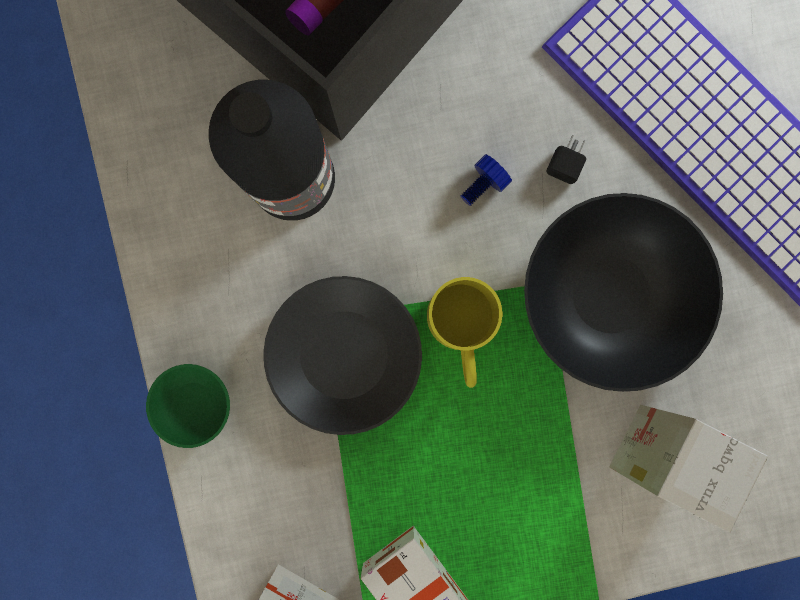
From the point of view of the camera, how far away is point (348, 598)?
3.550ft

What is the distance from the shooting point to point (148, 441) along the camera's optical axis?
1.95m

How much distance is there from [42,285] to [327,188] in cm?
109.1

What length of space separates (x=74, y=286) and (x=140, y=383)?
0.21 m

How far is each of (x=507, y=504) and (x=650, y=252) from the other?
0.957ft

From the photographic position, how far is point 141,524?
1.95 meters

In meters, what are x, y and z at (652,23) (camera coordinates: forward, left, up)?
(1.088, -0.255, 0.280)

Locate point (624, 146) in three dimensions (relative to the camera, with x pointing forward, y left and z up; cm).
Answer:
(110.0, -23.0, 15.7)

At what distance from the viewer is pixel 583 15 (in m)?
1.09

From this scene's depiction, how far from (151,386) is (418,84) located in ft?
1.33

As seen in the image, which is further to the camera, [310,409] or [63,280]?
[63,280]

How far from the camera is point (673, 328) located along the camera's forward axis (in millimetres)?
1071

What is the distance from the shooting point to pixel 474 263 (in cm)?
109.6

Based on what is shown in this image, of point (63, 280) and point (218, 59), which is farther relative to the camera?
point (63, 280)

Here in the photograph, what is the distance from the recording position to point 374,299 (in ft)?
3.53

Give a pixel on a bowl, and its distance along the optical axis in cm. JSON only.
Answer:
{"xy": [187, 406], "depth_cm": 108.6}

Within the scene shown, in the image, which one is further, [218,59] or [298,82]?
[218,59]

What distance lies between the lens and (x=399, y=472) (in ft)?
3.56
